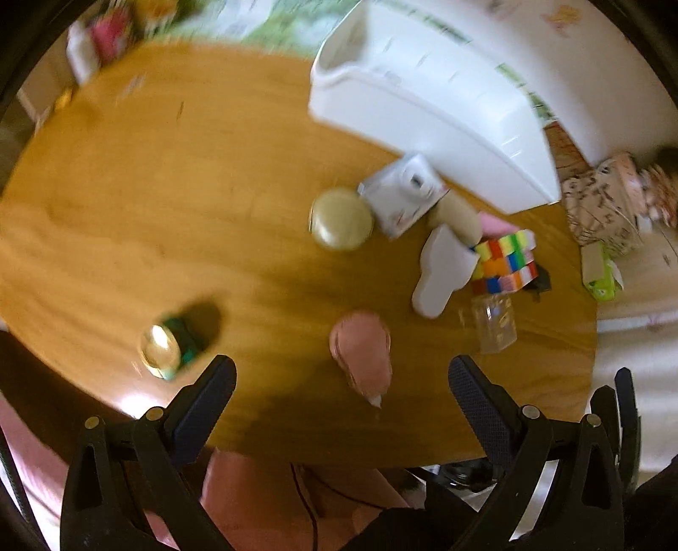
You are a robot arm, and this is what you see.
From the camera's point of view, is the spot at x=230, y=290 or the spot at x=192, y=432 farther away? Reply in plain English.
The farther one is the spot at x=230, y=290.
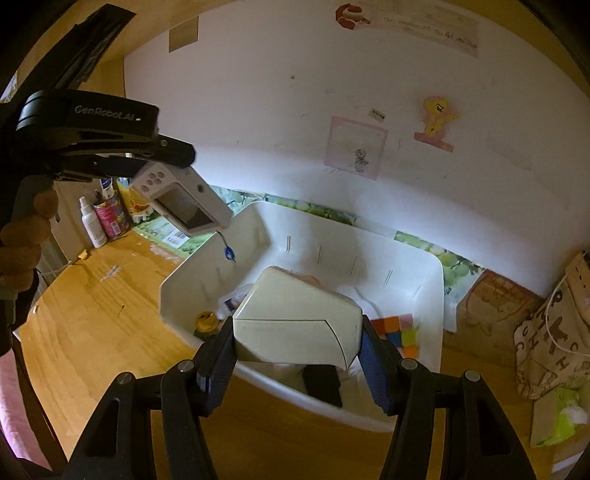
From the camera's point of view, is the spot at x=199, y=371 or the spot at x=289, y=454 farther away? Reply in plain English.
The farther one is the spot at x=289, y=454.
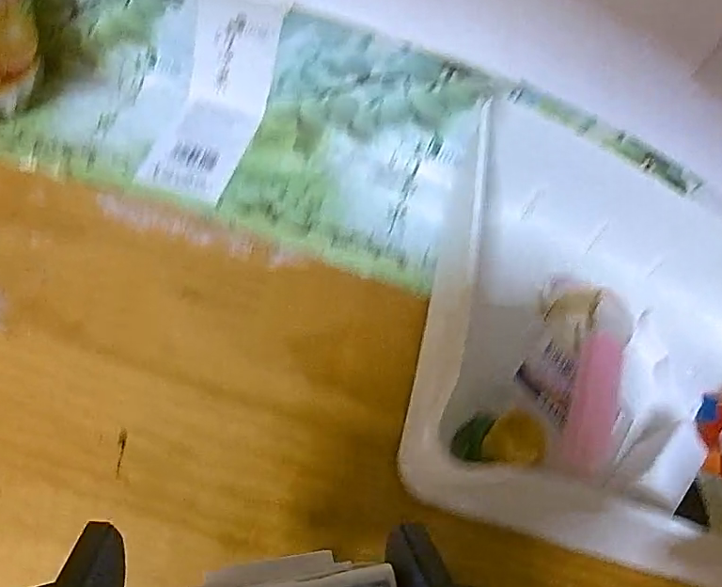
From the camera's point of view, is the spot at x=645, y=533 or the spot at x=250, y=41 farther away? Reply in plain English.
The farther one is the spot at x=250, y=41.
